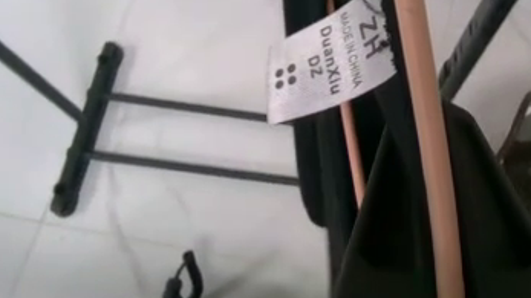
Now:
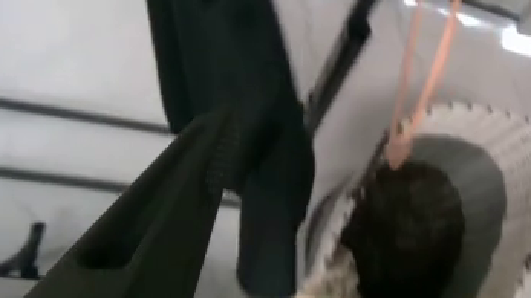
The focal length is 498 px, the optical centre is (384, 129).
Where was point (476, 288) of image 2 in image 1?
out of view
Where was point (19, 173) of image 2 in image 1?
[169, 164]
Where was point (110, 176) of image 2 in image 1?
[246, 165]
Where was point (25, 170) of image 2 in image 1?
[173, 161]
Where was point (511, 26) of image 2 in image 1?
out of view
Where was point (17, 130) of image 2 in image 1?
[165, 126]
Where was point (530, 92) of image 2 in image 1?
out of view
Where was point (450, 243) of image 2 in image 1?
out of view
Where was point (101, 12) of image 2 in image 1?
[230, 17]
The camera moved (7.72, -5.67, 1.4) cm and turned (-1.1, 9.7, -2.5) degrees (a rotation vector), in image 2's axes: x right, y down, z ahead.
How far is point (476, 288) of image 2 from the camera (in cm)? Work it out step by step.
Match in image 1: out of view, so can't triangulate
Estimated depth ~ 91.2 cm
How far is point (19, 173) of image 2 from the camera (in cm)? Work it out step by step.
Match in image 1: (169, 164)
Lens distortion: too large to triangulate
Estimated depth ~ 98.9 cm
